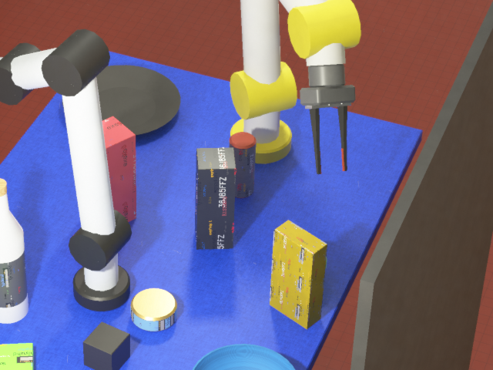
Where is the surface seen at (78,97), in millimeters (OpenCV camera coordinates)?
(-282, -147, 2780)

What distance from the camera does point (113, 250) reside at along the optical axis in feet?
9.764

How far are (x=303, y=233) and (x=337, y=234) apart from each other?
294 millimetres

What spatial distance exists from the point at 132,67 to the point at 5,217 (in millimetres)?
798

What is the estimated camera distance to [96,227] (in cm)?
294.9

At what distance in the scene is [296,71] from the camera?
17.258 feet

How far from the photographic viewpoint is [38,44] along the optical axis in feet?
17.468

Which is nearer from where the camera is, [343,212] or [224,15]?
[343,212]

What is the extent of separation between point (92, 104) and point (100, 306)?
433mm

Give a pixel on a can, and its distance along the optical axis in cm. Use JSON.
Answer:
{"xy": [153, 310], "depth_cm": 301.2}

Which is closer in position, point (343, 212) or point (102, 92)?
point (343, 212)

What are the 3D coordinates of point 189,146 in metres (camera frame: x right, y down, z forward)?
(-0.118, -0.079, 3.435)

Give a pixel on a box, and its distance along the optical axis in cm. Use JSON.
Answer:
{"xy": [297, 274], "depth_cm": 297.5}

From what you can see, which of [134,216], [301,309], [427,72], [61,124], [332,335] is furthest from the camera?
[427,72]

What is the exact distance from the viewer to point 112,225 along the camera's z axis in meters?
2.966

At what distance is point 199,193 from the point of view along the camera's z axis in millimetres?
3101

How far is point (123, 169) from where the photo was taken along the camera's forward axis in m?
3.153

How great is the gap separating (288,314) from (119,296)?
31.4cm

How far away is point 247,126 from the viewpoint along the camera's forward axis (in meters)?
3.384
